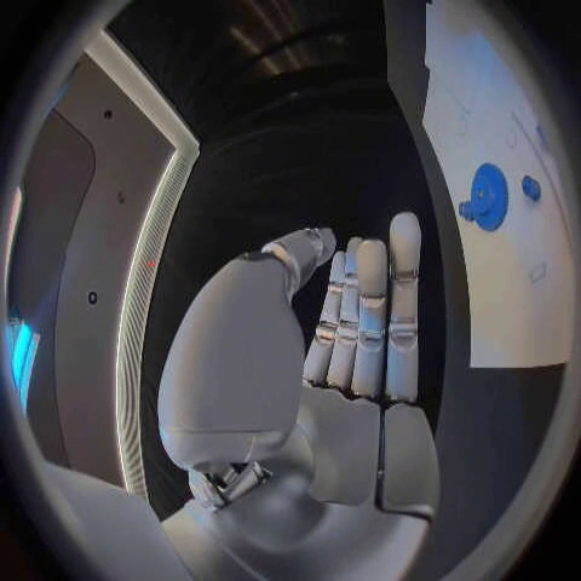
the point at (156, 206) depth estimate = 48.1 inches
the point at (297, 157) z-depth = 31.0 inches
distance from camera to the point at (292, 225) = 28.8 inches
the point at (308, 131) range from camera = 31.0 inches
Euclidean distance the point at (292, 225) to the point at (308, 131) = 20.4 inches
